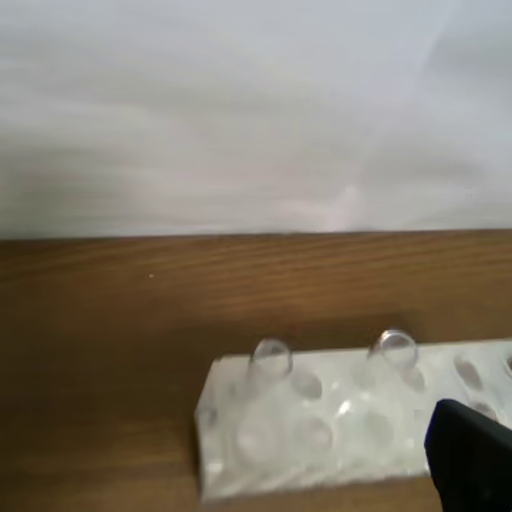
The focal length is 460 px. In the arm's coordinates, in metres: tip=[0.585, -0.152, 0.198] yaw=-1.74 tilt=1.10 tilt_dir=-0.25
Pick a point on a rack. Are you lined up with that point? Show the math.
Rack: at (379, 421)
Where the gripper would land if lowered straight down: below the image
Offset right in the image ≈ 0.096 m
Offset up in the image ≈ 0.040 m
Image right, in the arm's axes = (cos(yaw), sin(yaw)) = (cos(-1.74), sin(-1.74)) = (-0.168, -0.986)
Image up, in the arm's axes = (-sin(yaw), cos(yaw)) = (0.986, -0.168)
Move = offset right × image right + offset up × image up = 0.096 × (-0.168, -0.986) + 0.040 × (0.986, -0.168) = (0.023, -0.101) m
Target = tip + move = (0.585, -0.152) + (0.023, -0.101) = (0.608, -0.253) m
Length of the move = √(0.023² + (-0.101)²) = 0.104 m
Lined up (within 0.02 m)? 0.104 ≥ 0.02, so no
